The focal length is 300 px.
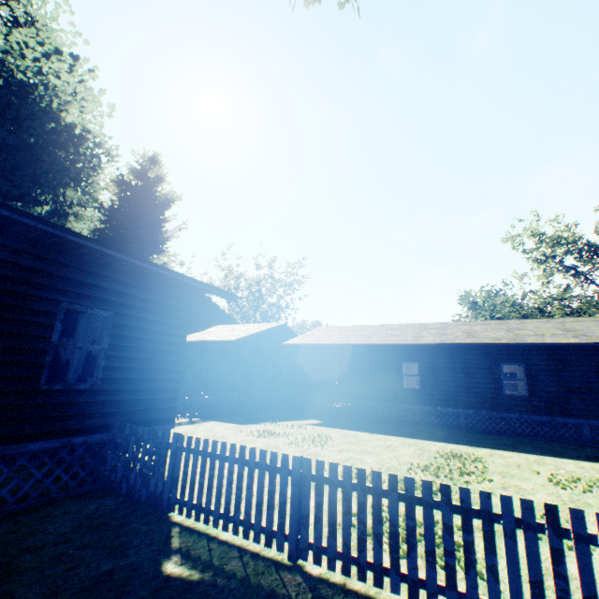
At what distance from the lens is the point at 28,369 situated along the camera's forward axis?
205 inches

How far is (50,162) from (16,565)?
19796mm

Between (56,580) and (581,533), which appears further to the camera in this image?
(56,580)

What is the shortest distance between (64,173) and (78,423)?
19.2 meters

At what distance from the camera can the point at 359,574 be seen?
3.59 metres

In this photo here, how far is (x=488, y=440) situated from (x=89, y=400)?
50.7 feet

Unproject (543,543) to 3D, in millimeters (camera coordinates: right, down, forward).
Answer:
(3905, 3905, 4797)

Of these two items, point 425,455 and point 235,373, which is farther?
point 235,373

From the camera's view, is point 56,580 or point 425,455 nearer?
point 56,580

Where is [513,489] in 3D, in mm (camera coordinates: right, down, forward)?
(5146, 4583, 7207)

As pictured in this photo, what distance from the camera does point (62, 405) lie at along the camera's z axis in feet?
18.3

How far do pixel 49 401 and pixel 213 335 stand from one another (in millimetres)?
17177

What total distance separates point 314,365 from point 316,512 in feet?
54.8

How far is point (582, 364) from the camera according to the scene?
14.2 metres

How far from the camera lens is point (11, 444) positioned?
4.93m

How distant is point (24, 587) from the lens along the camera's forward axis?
3.30m

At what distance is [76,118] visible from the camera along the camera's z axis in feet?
46.4

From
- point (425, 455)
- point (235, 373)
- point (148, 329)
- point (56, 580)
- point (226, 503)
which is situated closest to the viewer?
point (56, 580)

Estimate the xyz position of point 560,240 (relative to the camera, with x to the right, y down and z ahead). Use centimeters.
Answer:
(2573, -587, 2956)

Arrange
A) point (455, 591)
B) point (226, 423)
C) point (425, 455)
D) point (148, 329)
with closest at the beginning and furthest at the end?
1. point (455, 591)
2. point (148, 329)
3. point (425, 455)
4. point (226, 423)

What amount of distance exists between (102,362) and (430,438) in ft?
43.0

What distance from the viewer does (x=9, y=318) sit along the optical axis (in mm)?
5023

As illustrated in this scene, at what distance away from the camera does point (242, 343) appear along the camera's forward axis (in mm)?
21281
